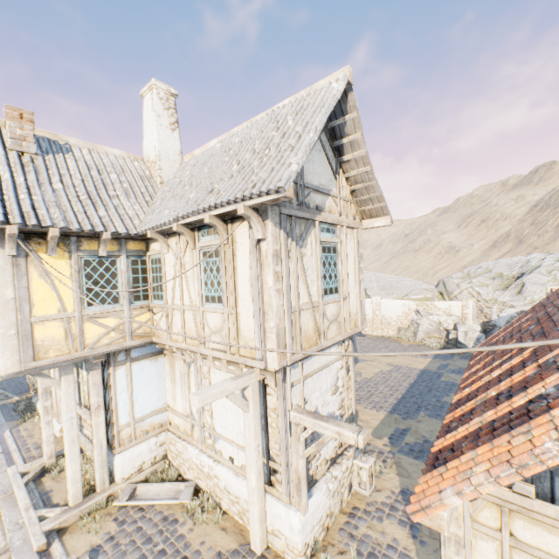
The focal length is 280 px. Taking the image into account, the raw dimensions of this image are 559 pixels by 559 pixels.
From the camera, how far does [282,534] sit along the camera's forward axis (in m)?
5.67

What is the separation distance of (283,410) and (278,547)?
2.85m

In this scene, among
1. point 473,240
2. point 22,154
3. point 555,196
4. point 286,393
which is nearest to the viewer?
point 286,393

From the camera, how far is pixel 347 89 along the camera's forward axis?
6.18 metres

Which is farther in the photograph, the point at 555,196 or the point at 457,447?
the point at 555,196

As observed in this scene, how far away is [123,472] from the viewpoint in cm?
766

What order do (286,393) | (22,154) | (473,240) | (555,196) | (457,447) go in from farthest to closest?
(473,240), (555,196), (22,154), (286,393), (457,447)

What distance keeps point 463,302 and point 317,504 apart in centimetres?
1833

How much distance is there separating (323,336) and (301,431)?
1.96 meters

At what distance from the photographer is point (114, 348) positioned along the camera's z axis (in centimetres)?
717

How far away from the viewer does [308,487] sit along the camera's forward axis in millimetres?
6066

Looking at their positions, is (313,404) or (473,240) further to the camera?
(473,240)

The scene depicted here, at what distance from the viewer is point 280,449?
19.0ft

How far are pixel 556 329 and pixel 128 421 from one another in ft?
33.4

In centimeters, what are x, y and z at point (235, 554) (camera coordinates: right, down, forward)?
(-91, 569, 579)

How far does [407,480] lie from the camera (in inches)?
296

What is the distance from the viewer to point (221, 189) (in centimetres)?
568

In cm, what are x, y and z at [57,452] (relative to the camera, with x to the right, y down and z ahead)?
(-726, 566, 912)

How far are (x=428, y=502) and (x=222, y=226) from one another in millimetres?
5068

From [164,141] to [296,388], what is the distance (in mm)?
8946

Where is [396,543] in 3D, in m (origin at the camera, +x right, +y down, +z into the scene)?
(2.45, 5.51, 5.83)

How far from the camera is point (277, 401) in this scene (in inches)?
230
